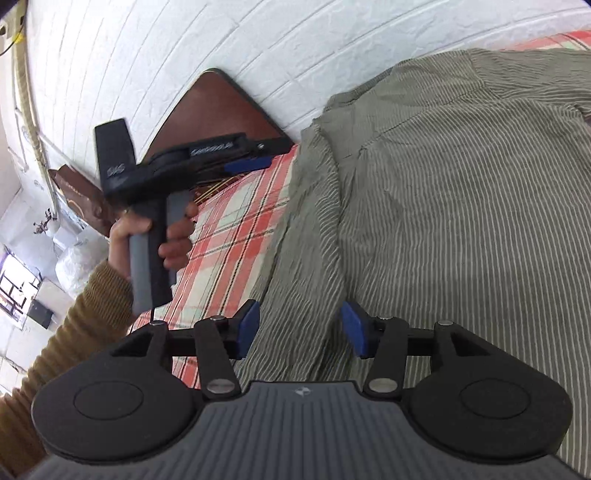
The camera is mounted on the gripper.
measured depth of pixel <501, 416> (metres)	0.038
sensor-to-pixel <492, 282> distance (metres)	0.140
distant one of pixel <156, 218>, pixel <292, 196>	pixel <292, 196>
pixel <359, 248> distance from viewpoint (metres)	0.230
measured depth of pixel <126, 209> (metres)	0.226
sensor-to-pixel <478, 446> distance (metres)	0.033
